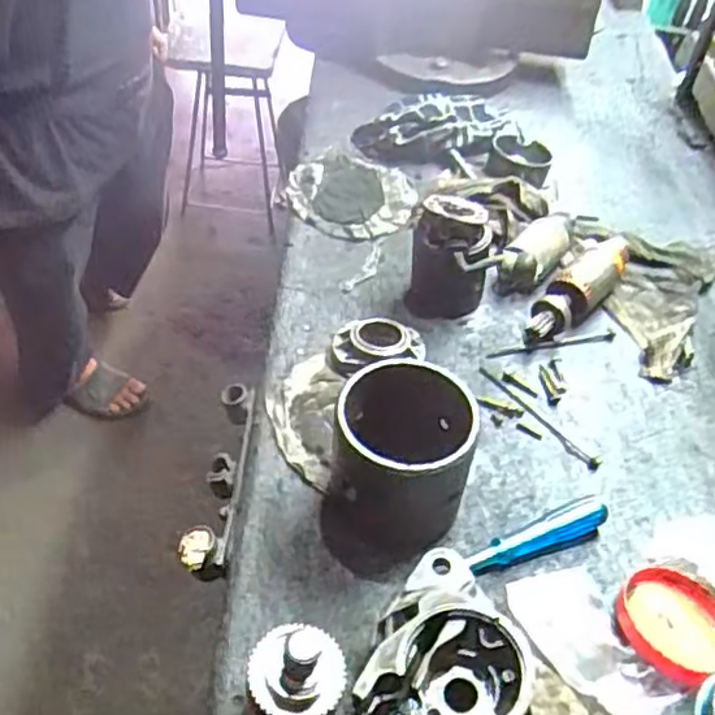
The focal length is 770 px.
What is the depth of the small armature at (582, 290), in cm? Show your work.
Edge pixels: (524, 343), (626, 241)
True size ≈ 15.5 cm
Size in pixels = √((626 - 524)² + (343 - 241)²) = 144 px
Depth = focal length × true size / size in pixels = 770 × 15.5 / 144 = 82.9 cm
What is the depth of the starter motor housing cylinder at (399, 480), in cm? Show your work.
Edge pixels: (408, 358), (375, 576)
True size ≈ 17.4 cm
Size in pixels = √((408 - 375)² + (576 - 358)²) = 220 px
Depth = focal length × true size / size in pixels = 770 × 17.4 / 220 = 60.9 cm
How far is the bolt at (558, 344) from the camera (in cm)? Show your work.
Edge pixels: (488, 354), (616, 335)
True size ≈ 13.4 cm
Size in pixels = √((616 - 488)² + (354 - 335)²) = 129 px
Depth = focal length × true size / size in pixels = 770 × 13.4 / 129 = 80.0 cm
